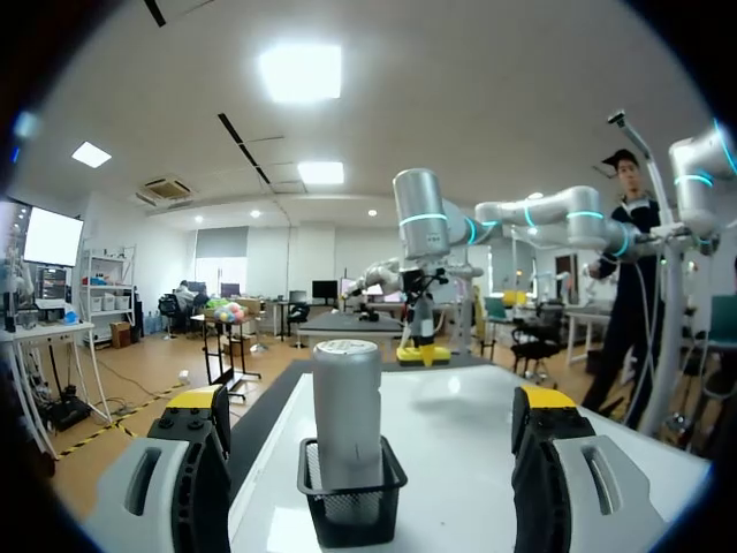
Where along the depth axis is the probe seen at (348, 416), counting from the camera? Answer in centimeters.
14.3 centimeters
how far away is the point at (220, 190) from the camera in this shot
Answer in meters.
3.211 meters
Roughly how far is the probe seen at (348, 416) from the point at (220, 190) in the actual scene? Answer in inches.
168.8 inches
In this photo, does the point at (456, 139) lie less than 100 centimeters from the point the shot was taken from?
No
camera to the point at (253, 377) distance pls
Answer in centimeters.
240.2 centimeters
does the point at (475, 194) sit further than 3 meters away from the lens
Yes
